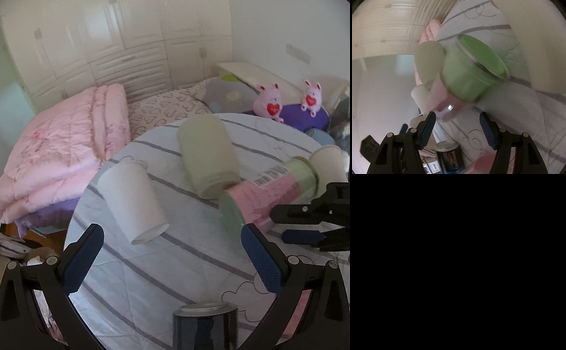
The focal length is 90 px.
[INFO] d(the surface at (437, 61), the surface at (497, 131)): 5.9 inches
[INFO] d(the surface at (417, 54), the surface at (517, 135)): 8.5 inches
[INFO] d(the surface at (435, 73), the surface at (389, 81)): 116.9 inches
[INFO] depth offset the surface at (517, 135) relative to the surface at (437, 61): -3.9 inches
